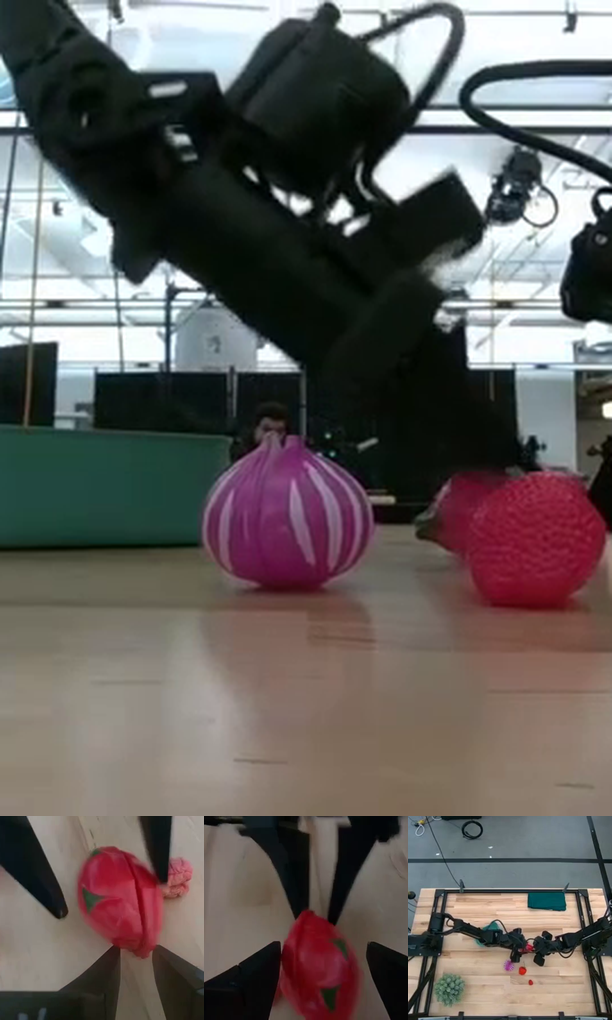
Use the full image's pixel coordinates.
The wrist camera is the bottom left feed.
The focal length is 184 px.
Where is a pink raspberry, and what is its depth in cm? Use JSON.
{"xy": [179, 875], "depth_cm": 11.7}
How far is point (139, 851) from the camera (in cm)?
14.9
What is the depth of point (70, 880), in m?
0.146
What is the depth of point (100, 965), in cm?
7.7
